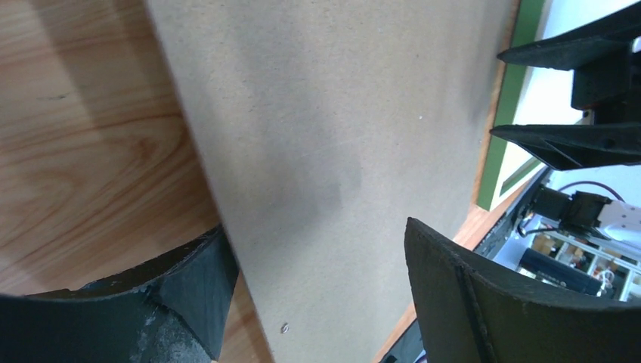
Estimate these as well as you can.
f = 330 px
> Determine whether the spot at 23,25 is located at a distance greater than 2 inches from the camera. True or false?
true
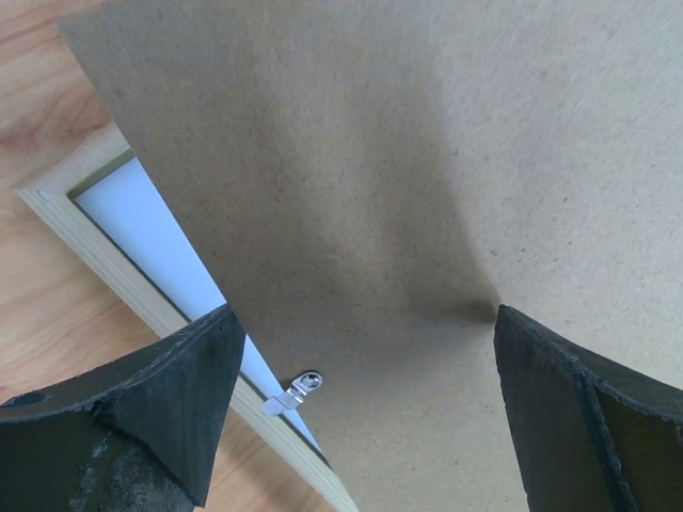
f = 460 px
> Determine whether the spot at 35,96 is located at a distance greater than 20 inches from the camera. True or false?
false
